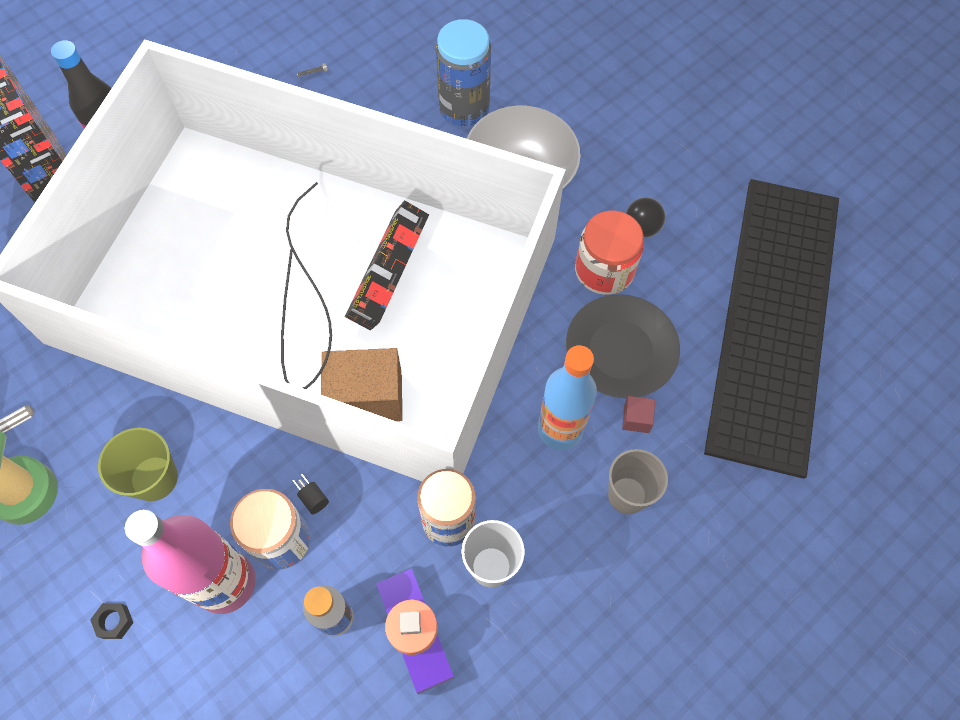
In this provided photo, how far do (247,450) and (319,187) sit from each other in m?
0.409

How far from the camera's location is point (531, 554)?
111.6cm

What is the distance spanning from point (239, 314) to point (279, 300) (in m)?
0.057

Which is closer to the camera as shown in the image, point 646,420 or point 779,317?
point 646,420

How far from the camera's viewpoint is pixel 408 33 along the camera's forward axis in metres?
1.446

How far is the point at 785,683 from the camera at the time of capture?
105.8 cm

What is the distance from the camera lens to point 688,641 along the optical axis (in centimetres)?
107.6

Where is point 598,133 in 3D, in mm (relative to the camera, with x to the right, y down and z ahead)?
(180, -345, 1371)

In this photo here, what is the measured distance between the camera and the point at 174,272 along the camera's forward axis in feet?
4.154

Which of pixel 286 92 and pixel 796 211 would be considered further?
pixel 796 211

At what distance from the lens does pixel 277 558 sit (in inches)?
41.21

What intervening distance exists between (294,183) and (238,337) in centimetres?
25.6

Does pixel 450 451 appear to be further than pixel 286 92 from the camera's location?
No

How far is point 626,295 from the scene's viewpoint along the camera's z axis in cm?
124.0

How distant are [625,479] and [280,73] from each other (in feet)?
2.704

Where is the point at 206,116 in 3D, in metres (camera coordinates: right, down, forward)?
(-0.399, -0.356, 1.315)

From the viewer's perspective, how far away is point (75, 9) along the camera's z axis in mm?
1460
